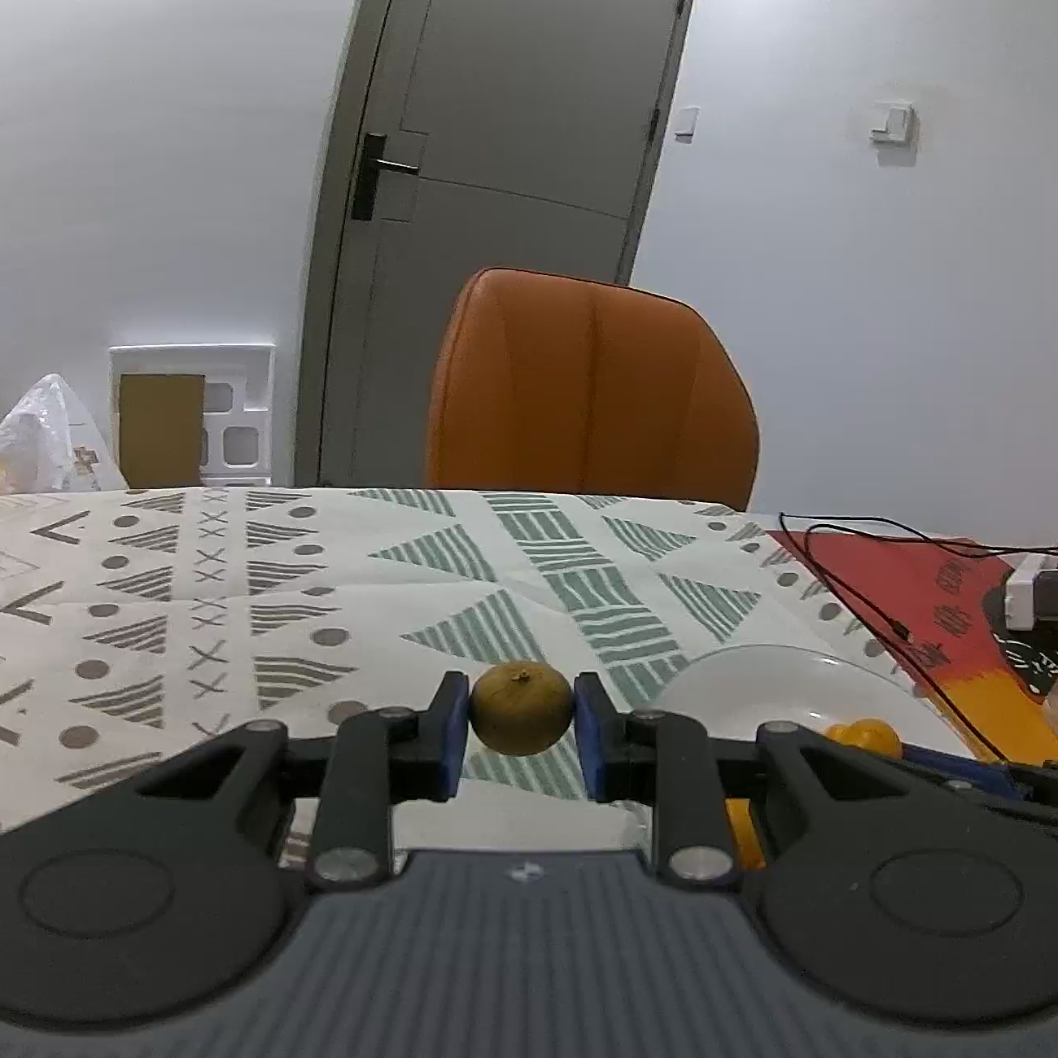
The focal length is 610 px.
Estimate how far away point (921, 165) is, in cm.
70.6
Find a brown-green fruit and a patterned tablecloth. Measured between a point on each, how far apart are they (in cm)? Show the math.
Brown-green fruit: pixel (521, 706), depth ≈ 13.0 cm
Patterned tablecloth: pixel (206, 587), depth ≈ 30.2 cm
Gap in the image plane ≈ 17.6 cm
Depth gap = 30.2 - 13.0 = 17.2 cm
Distance = sqrt(gap in the image plane^2 + depth gap^2) = sqrt(17.6^2 + 17.2^2) = 24.6 cm
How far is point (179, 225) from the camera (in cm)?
115.7
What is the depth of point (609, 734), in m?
0.109
